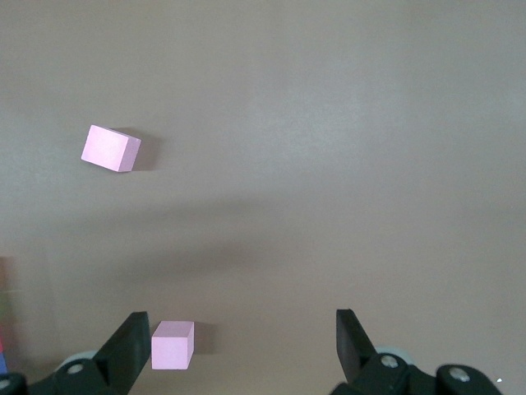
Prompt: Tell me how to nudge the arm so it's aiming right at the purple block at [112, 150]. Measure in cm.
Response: 23.1 cm left, 9.7 cm up

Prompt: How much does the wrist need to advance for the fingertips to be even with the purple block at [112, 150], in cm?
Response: Roughly 36.0 cm

